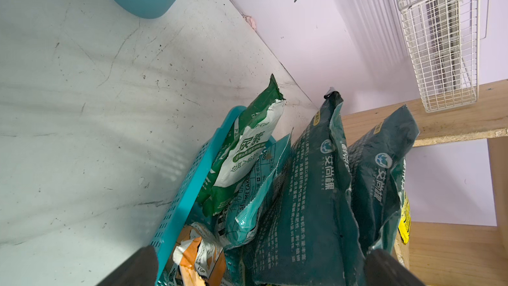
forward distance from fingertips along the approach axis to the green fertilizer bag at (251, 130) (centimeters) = 15
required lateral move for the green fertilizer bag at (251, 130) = left
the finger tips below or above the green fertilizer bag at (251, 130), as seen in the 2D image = below
